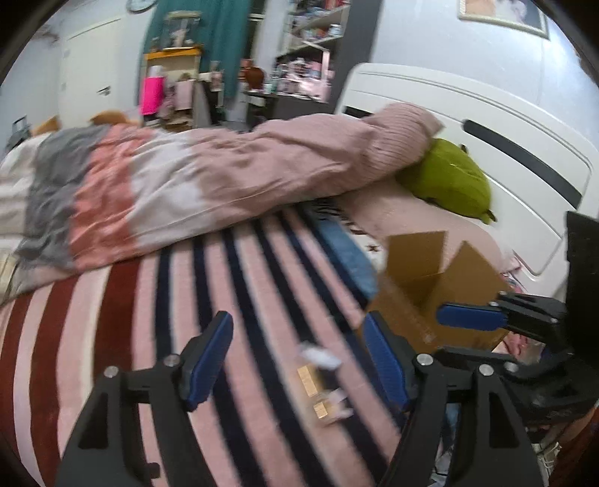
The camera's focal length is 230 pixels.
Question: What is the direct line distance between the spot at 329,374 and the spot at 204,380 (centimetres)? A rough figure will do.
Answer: 25 cm or so.

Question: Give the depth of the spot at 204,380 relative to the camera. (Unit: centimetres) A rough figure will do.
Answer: Around 7 cm.

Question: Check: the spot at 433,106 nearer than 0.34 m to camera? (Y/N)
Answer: N

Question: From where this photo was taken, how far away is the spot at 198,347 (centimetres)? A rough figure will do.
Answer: Close to 8 cm.

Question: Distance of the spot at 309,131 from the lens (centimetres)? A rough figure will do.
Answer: That's 51 cm.

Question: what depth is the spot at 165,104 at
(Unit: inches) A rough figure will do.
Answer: The depth is 67 in.

